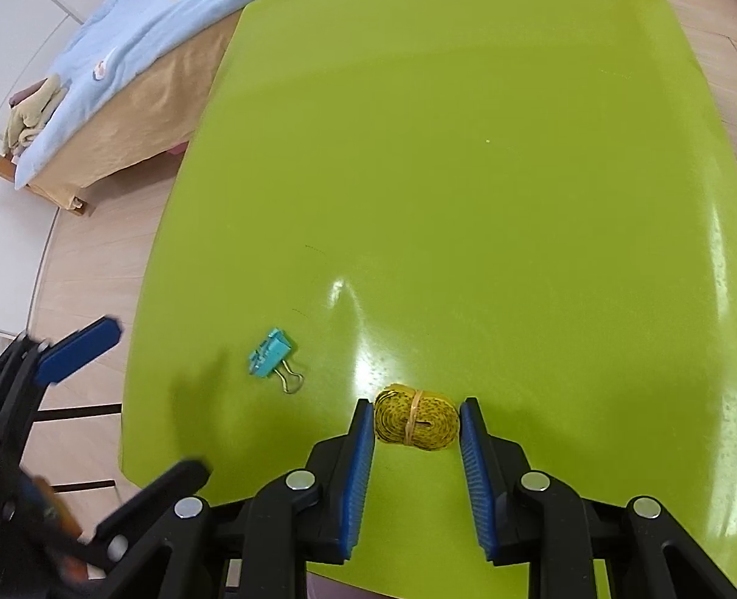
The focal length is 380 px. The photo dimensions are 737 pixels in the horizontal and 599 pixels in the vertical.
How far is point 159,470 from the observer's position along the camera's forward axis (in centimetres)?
22.3

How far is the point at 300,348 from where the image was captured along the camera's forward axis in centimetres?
20.0

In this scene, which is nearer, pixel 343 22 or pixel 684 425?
pixel 684 425

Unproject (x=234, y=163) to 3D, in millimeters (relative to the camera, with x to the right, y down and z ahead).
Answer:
(-107, -107, 268)

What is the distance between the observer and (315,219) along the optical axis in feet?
0.720

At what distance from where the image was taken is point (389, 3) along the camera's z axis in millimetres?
266

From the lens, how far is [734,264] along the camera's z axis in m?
0.124

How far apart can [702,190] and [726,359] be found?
0.094 meters

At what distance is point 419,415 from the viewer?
112 mm

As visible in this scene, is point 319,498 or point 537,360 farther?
point 537,360

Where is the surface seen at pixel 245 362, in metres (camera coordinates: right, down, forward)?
(-0.074, 0.036, 0.212)

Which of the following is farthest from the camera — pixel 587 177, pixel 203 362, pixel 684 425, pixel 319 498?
pixel 203 362

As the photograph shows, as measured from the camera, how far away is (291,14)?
32.4 centimetres

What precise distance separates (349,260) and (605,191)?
14.2cm

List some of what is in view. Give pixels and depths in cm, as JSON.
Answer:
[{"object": "rolled yellow tape measure", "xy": [416, 416], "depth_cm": 11.2}, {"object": "clip", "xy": [272, 355], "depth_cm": 19.7}]

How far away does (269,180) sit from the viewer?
0.245m

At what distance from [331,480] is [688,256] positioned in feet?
0.615

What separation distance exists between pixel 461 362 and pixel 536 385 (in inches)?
1.43
